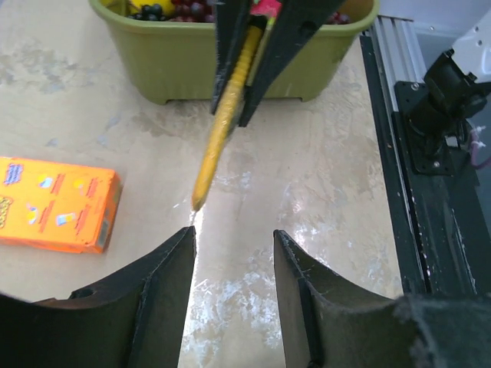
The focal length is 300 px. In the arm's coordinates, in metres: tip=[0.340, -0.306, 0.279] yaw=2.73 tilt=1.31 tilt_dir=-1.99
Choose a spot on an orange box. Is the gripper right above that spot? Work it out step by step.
Orange box: pixel (58, 207)
Going straight down, the gripper lands at: (229, 297)
Gap right in the picture ≈ -0.213 m
Gap up in the picture ≈ 0.096 m
Picture right, in the arm's axes = (cos(yaw), sin(yaw)) = (cos(2.73), sin(2.73)) = (-0.916, 0.400)
Picture up, in the arm's axes = (-sin(yaw), cos(yaw)) = (-0.400, -0.916)
Move = gap right × picture right + gap up × picture up = -0.213 × (-0.916, 0.400) + 0.096 × (-0.400, -0.916) = (0.157, -0.173) m
Target = tip + move = (0.340, -0.306) + (0.157, -0.173) = (0.497, -0.479) m
Distance to move = √(0.157² + (-0.173)²) = 0.234 m
Lined up (within 0.02 m)? 0.234 ≥ 0.02, so no
